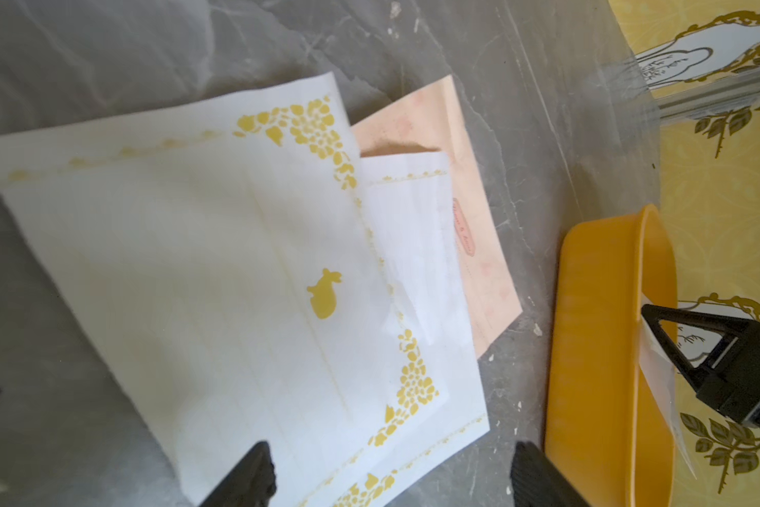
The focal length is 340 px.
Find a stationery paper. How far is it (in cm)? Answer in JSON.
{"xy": [188, 214], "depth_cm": 11.0}
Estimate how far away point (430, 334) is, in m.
0.170
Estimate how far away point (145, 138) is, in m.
0.103
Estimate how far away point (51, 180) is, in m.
0.089
